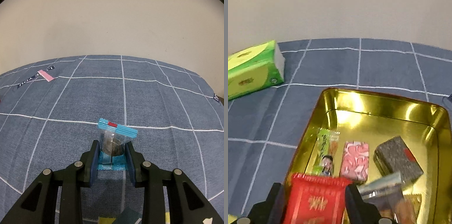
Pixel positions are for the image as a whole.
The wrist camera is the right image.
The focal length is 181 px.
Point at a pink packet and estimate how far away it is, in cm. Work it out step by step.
Pixel: (355, 161)
Edges: (342, 158), (369, 163)
Apparent size = √((369 − 342)² + (163 − 158)²) = 27 px
Real size ≈ 3.1 cm
Depth = focal length × real size ÷ apparent size = 181 × 3.1 ÷ 27 = 20.8 cm
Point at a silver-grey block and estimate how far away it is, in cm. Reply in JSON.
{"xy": [398, 161], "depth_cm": 18.9}
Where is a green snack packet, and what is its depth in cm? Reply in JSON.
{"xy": [327, 149], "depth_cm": 22.9}
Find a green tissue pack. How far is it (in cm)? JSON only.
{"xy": [250, 73], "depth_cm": 30.1}
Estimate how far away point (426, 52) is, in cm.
31.6
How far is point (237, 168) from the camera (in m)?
0.257
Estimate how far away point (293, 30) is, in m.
0.401
